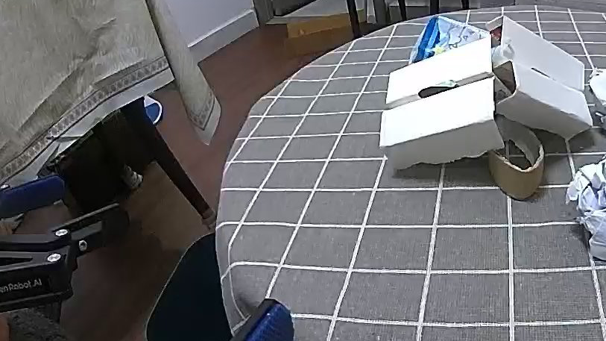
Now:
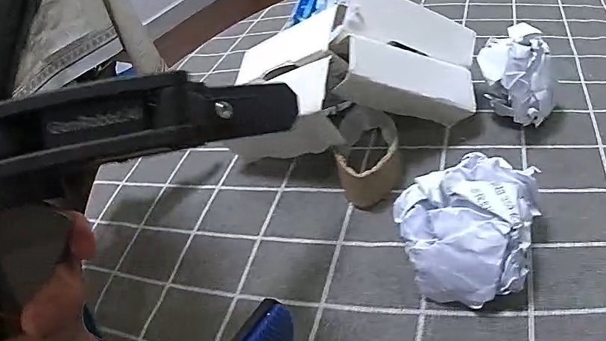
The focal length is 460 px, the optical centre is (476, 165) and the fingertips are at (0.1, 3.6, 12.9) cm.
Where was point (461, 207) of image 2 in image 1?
out of view
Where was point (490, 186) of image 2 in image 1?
out of view
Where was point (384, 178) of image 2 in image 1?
[536, 175]
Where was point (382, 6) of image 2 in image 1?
[523, 39]
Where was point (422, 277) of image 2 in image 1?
[595, 239]
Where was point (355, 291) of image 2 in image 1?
[534, 259]
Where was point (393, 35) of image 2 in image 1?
[532, 63]
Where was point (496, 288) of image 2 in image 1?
out of view
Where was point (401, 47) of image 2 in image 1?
[539, 72]
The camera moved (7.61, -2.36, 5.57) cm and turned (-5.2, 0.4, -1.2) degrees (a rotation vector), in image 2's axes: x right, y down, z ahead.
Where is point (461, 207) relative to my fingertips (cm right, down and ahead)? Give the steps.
In image 1: out of view, so can't triangulate
Depth ≈ 16.3 cm
Right of the camera = (x - centre x) × depth / focal length = (461 - 476) × 16.3 / 460 = -0.5 cm
Down from the camera = (y - centre y) × depth / focal length = (207 - 165) × 16.3 / 460 = 1.5 cm
From the fingertips = (right, down, depth) - fingertips = (-0.5, 1.5, 16.3) - (0.1, 3.6, 12.9) = (-0.6, -2.1, 3.4) cm
Is that point where the fingertips would close? no
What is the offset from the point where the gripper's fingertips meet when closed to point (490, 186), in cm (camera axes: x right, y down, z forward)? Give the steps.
In image 1: out of view, so can't triangulate
Depth ≈ 16.5 cm
Right of the camera = (x - centre x) × depth / focal length = (490 - 476) × 16.5 / 460 = 0.5 cm
Down from the camera = (y - centre y) × depth / focal length = (186 - 165) × 16.5 / 460 = 0.8 cm
From the fingertips = (right, down, depth) - fingertips = (0.5, 0.8, 16.5) - (0.1, 3.6, 12.9) = (0.4, -2.8, 3.6) cm
Is that point where the fingertips would close? no
